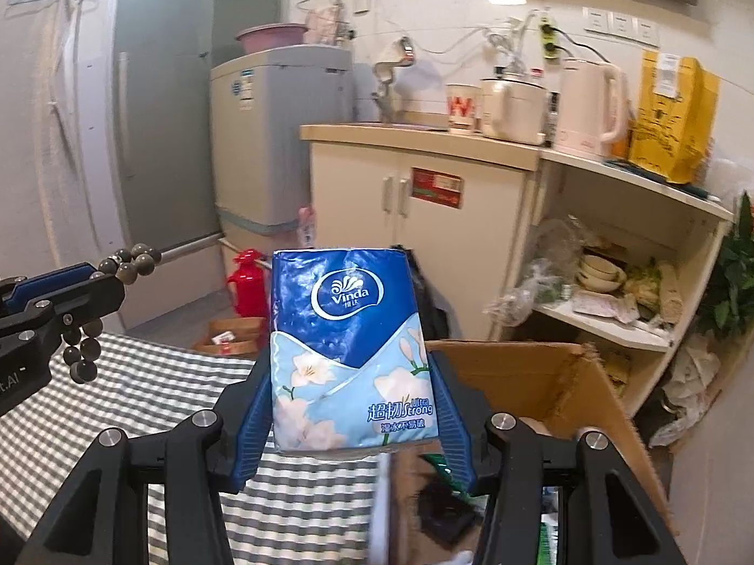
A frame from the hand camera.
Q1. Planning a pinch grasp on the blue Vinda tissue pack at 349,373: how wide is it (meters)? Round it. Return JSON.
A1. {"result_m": 0.05}

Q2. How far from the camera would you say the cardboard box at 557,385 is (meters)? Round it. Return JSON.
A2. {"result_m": 0.35}

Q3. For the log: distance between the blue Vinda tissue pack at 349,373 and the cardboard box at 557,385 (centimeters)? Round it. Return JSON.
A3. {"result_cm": 38}

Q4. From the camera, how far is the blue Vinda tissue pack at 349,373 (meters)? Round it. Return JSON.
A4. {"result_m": 0.10}

